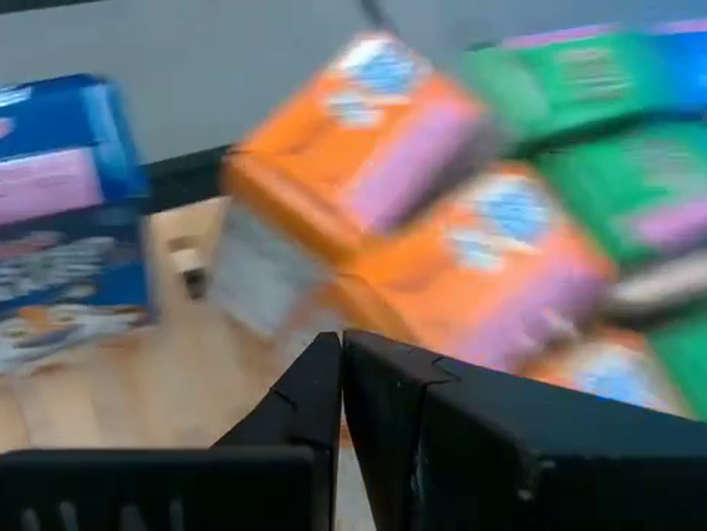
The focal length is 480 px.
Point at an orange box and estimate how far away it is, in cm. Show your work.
Pixel: (485, 282)
Opposite edges: (426, 217), (525, 360)
Apparent span = √((525 - 426)² + (360 - 217)²) = 174 px
Physical span ≈ 4.4 cm
Depth = focal length × physical span / apparent span = 480 × 4.4 / 174 = 12.1 cm
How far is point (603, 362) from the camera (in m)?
0.124
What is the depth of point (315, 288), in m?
0.142
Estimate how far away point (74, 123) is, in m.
0.108
